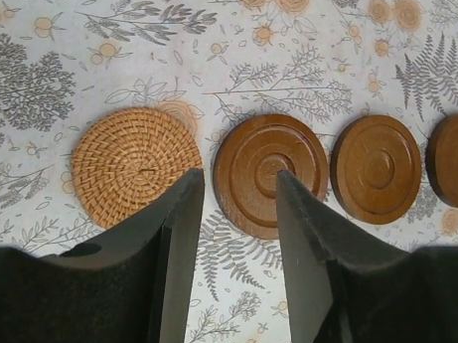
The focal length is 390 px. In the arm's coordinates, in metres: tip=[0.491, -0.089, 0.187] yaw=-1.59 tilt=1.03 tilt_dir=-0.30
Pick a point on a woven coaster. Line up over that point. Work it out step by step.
Woven coaster: pixel (138, 150)
Going straight down, the gripper lands at: (152, 170)
Offset right in the image: about -0.010 m
Offset up in the image: about 0.016 m
Image right, in the arm's axes = (cos(yaw), sin(yaw)) = (cos(-1.59), sin(-1.59)) = (-0.019, -1.000)
Image up, in the arm's axes = (-sin(yaw), cos(yaw)) = (1.000, -0.019)
Move = offset right * image right + offset up * image up = -0.010 * (-0.019, -1.000) + 0.016 * (1.000, -0.019) = (0.016, 0.010) m
Goal = tip + move = (0.491, -0.089) + (0.016, 0.010) = (0.507, -0.079) m
Distance to move = sqrt(0.016^2 + 0.010^2) = 0.019 m
Lined up before moving (within 0.02 m)? 0.019 < 0.02, so yes
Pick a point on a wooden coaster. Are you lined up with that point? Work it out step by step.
Wooden coaster: pixel (266, 145)
Going straight down, the gripper lands at: (152, 170)
Offset right in the image: about 0.097 m
Offset up in the image: about 0.022 m
Image right, in the arm's axes = (cos(yaw), sin(yaw)) = (cos(-1.59), sin(-1.59)) = (-0.019, -1.000)
Image up, in the arm's axes = (-sin(yaw), cos(yaw)) = (1.000, -0.019)
Move = offset right * image right + offset up * image up = 0.097 * (-0.019, -1.000) + 0.022 * (1.000, -0.019) = (0.020, -0.097) m
Goal = tip + move = (0.491, -0.089) + (0.020, -0.097) = (0.511, -0.186) m
Distance to move = sqrt(0.020^2 + (-0.097)^2) = 0.099 m
Lined up (within 0.02 m)? 0.099 >= 0.02, so no
